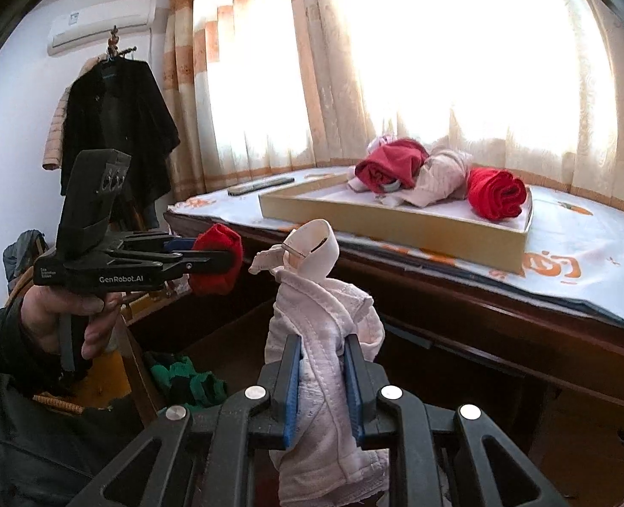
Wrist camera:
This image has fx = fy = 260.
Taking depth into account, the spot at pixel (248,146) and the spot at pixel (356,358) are 119.6 centimeters apart.
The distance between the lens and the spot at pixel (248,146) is 111.7 centimeters.
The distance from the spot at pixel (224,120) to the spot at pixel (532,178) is 135.4 centimeters.
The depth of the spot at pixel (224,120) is 121.0 centimeters.
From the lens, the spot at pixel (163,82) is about 131.3 centimeters away.
